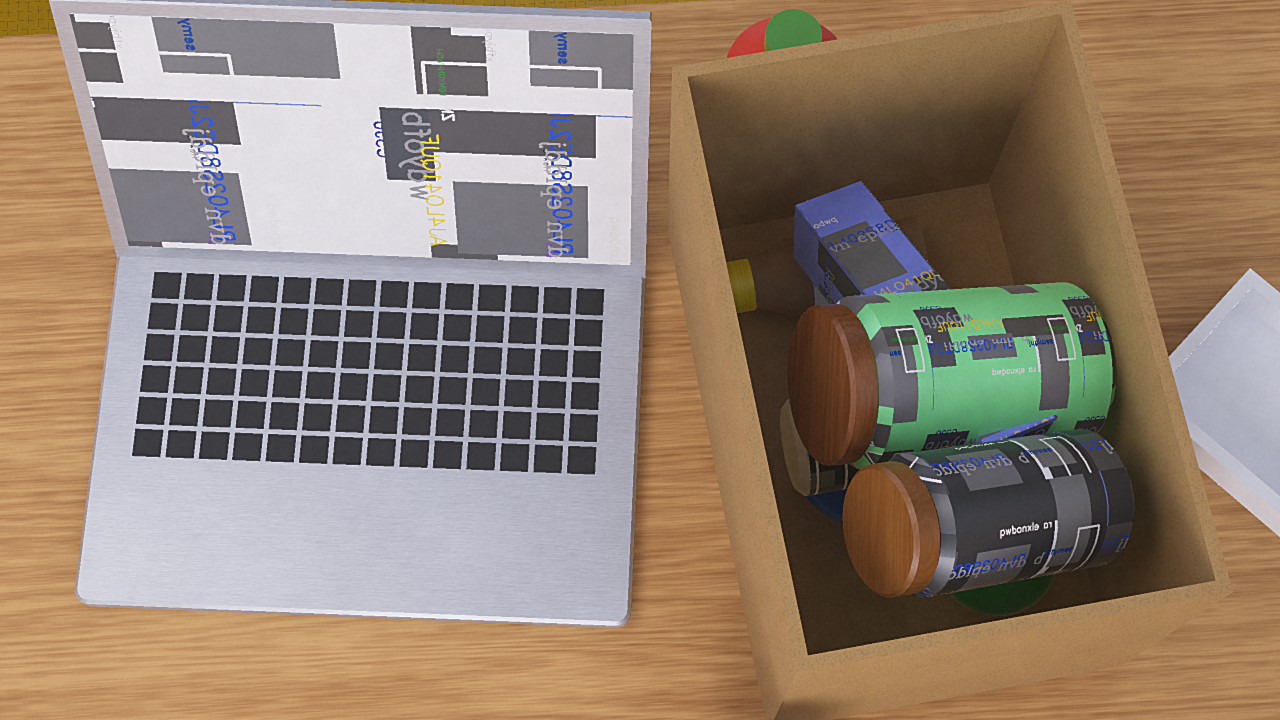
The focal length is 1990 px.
<question>please estimate depth for the laptop seen at x=366, y=307
[A] 404 cm [B] 216 cm [C] 62 cm [D] 115 cm</question>
<answer>D</answer>
<question>From the camera's point of view, which is nearer: the point at x=770, y=237 or the jar seen at x=946, y=369?
[A] the point at x=770, y=237 [B] the jar seen at x=946, y=369</question>
<answer>B</answer>
<question>For this image, determine the depth of the point at x=597, y=143.
[A] 181 cm [B] 108 cm</question>
<answer>B</answer>
